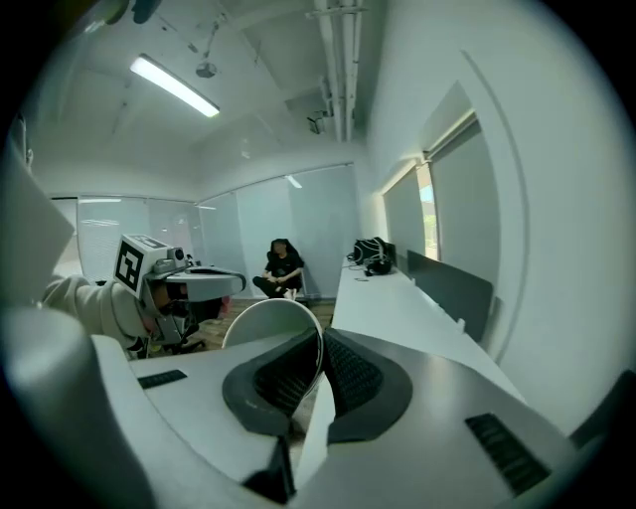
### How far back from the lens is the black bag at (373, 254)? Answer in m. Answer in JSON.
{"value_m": 1.73}

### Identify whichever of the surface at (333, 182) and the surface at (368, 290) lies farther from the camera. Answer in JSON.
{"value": "surface at (333, 182)"}

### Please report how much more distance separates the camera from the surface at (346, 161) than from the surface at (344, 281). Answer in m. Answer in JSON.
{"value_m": 0.98}

